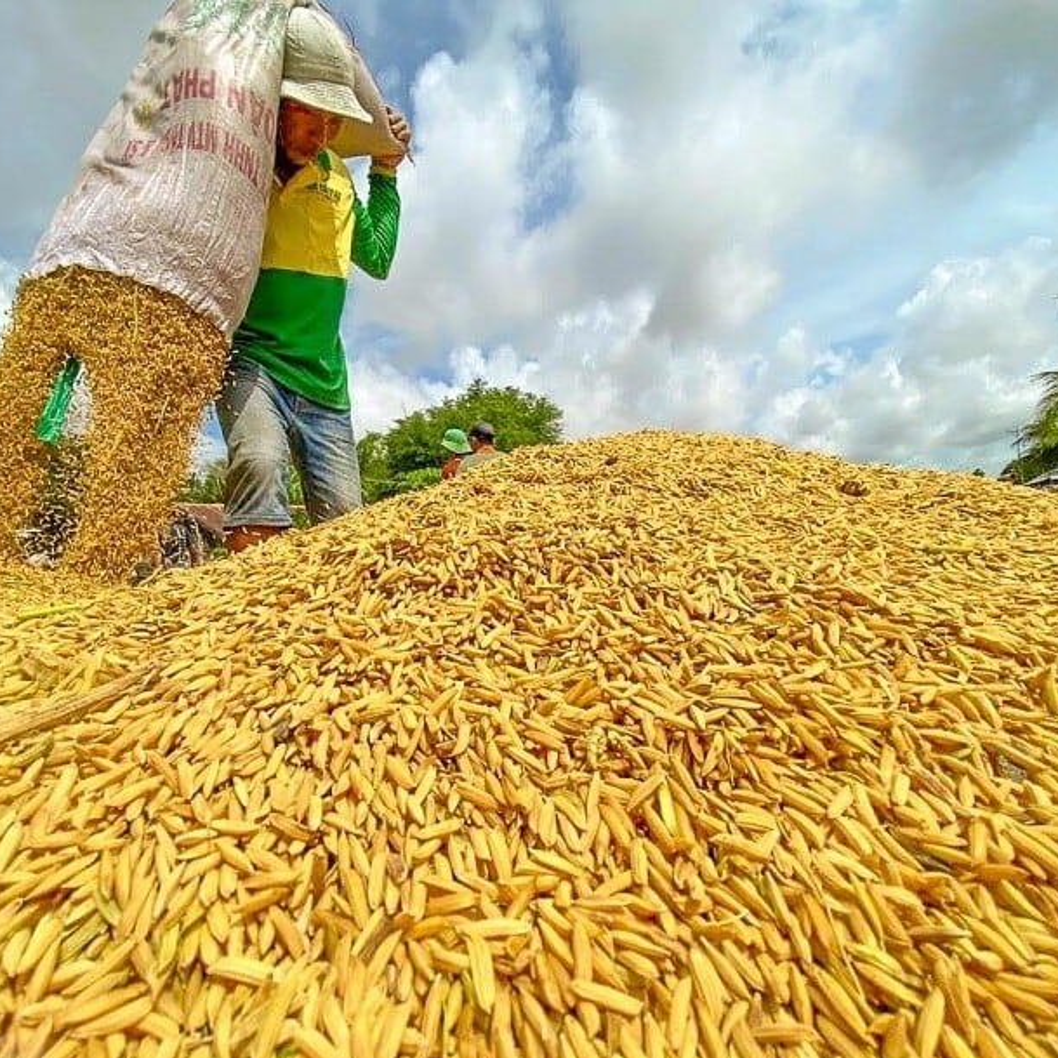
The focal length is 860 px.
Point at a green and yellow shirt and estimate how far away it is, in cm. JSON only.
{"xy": [317, 273], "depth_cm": 214.0}
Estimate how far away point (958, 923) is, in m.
0.907
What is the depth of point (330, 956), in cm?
88.5
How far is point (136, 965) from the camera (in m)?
0.865
